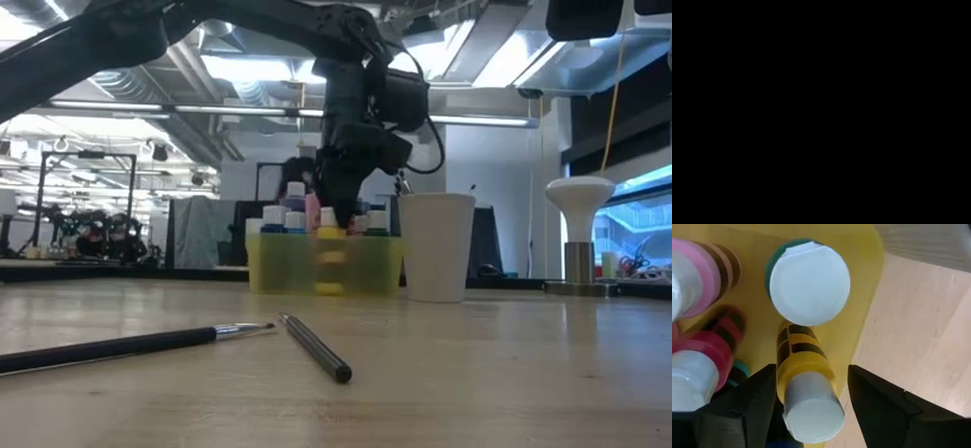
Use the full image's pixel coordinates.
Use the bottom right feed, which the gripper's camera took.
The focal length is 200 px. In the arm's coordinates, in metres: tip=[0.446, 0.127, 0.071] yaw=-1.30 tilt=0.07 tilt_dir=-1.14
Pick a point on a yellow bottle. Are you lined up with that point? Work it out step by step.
Yellow bottle: pixel (806, 387)
Going straight down, the gripper lands at: (811, 373)
Offset right in the image ≈ -0.005 m
Offset up in the image ≈ 0.004 m
Image right, in the arm's axes = (cos(yaw), sin(yaw)) = (cos(-1.30), sin(-1.30)) = (0.267, -0.964)
Image up, in the arm's axes = (-sin(yaw), cos(yaw)) = (0.964, 0.267)
Move = offset right × image right + offset up × image up = -0.005 × (0.267, -0.964) + 0.004 × (0.964, 0.267) = (0.003, 0.006) m
New position = tip + move = (0.446, 0.127) + (0.003, 0.006) = (0.449, 0.133) m
Length of the move = √(0.003² + 0.006²) = 0.007 m
Lined up (within 0.02 m)? 0.007 < 0.02, so yes
